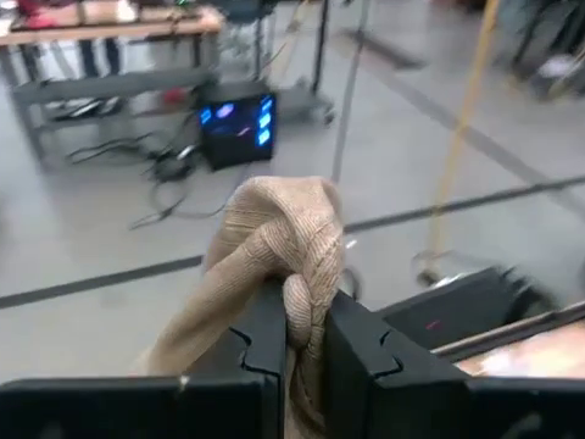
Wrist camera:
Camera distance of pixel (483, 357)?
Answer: around 0.677 m
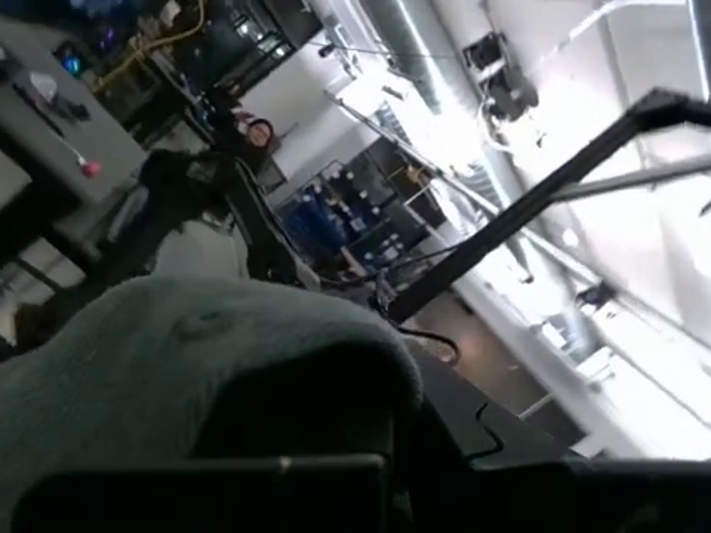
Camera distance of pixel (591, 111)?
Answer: around 3.196 m
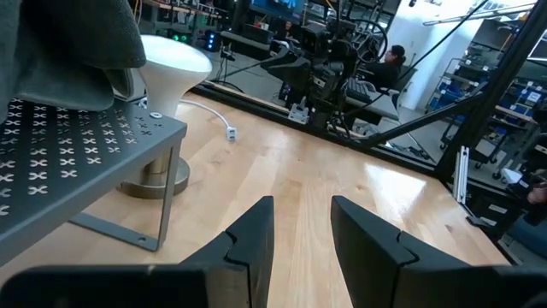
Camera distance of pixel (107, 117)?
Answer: around 0.189 m
